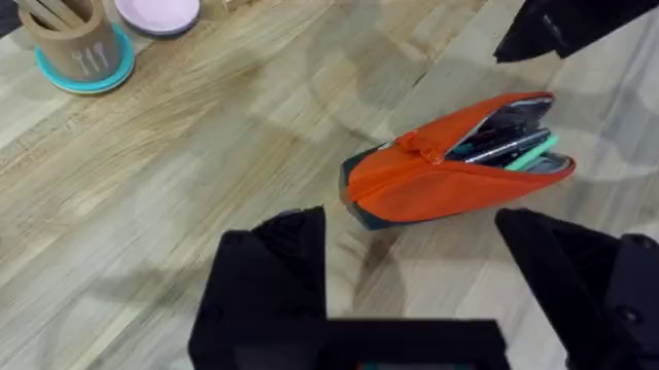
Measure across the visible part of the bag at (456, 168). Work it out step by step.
Physical span ≈ 9.0 cm
Edge pixels: (439, 117), (470, 210)
Span in pixels = √((470 − 439)² + (210 − 117)²) = 98 px
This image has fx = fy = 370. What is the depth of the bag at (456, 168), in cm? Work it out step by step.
Distance = focal length × physical span ÷ span in pixels = 370 × 9.0 ÷ 98 = 34.0 cm
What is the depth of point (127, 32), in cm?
37.5
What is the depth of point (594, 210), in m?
0.458
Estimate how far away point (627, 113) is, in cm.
52.3
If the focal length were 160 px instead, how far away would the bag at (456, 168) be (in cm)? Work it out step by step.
Distance = focal length × physical span ÷ span in pixels = 160 × 9.0 ÷ 98 = 14.7 cm
